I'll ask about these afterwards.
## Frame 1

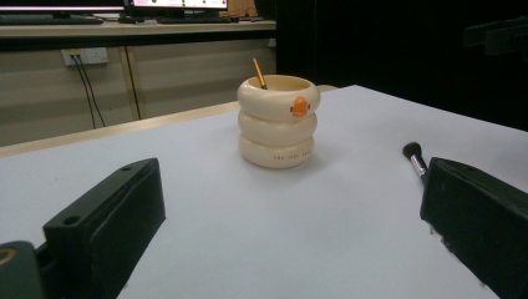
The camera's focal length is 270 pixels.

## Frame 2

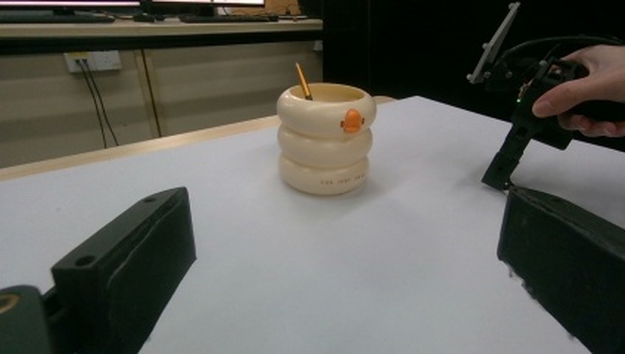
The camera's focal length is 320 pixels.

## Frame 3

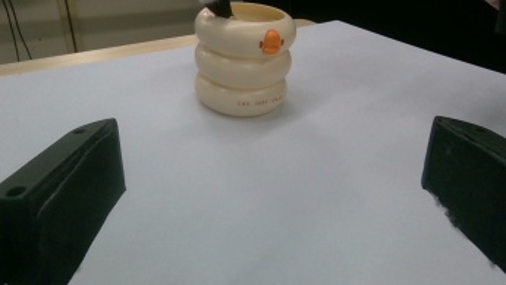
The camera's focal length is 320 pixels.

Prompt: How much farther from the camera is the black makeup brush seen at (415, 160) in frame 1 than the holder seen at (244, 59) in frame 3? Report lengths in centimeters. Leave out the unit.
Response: 5.9

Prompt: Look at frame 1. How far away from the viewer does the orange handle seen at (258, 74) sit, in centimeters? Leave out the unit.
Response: 35.3

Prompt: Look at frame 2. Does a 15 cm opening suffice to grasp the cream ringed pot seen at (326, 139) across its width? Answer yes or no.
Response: Yes.

